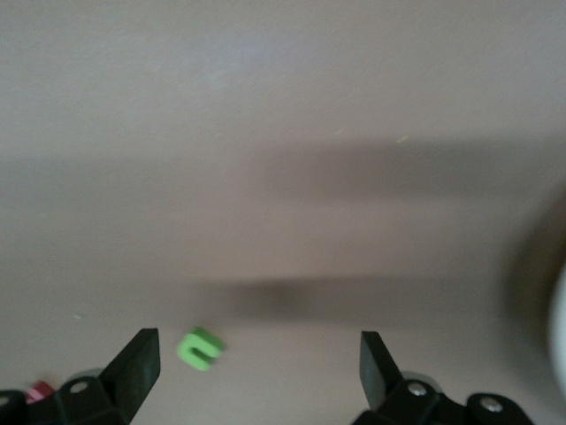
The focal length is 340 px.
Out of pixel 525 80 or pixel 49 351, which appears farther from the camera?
pixel 49 351

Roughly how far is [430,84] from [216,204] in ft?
0.435

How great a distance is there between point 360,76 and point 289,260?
0.110m

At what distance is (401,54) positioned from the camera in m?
0.170

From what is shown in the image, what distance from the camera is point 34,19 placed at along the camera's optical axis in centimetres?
18.3

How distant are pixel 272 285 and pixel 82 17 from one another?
0.182m

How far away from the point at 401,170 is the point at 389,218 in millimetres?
28

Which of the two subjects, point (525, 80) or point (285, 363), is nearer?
point (525, 80)

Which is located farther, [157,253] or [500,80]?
[157,253]

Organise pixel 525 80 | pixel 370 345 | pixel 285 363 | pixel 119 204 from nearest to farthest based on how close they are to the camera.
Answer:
pixel 370 345 < pixel 525 80 < pixel 119 204 < pixel 285 363

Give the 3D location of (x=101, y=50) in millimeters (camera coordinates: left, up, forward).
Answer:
(100, 89, 184)

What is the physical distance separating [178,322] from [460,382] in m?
0.189

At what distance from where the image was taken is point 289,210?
0.199 metres

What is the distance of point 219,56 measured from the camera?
17.9 centimetres

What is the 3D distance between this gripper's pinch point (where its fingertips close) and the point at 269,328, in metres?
0.061

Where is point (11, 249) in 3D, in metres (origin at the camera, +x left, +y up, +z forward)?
(0.181, -0.023, 0.225)

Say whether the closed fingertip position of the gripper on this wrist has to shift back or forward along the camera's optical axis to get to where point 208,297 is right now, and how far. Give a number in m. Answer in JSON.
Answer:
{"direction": "forward", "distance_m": 0.057}

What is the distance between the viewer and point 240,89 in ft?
0.599

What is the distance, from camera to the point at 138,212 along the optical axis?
20.8 cm

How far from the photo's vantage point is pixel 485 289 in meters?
0.201

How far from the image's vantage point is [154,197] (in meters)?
0.204

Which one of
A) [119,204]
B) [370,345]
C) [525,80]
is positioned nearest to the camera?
[370,345]

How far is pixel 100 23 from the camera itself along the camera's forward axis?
0.180 metres

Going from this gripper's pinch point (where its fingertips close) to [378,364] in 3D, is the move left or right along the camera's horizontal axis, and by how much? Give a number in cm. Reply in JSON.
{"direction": "right", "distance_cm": 4.4}

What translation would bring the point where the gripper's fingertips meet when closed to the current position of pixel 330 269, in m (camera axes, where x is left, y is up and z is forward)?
(-0.038, 0.026, 0.043)

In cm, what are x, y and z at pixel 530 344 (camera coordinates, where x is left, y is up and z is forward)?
(-15.0, -8.0, 20.7)

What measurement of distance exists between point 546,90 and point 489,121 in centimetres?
2.9
